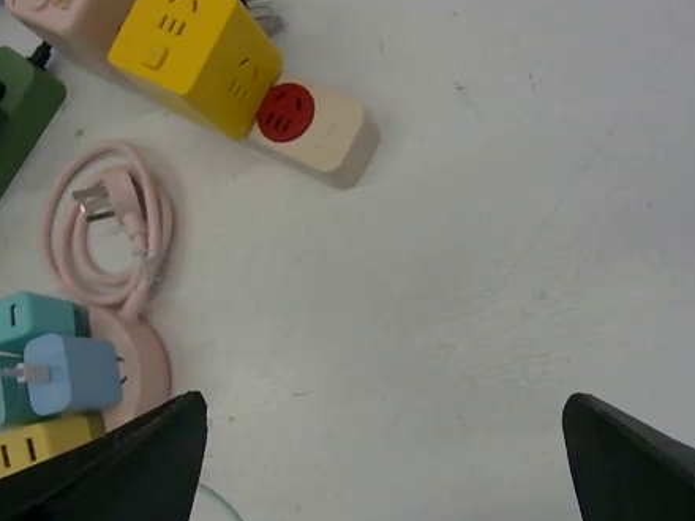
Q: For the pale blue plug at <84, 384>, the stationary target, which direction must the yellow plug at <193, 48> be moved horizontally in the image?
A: left
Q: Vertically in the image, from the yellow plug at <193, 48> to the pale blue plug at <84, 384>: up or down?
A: down
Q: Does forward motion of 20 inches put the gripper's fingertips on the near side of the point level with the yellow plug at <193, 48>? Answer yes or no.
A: no
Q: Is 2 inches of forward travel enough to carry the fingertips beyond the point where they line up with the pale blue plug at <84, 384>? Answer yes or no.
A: no
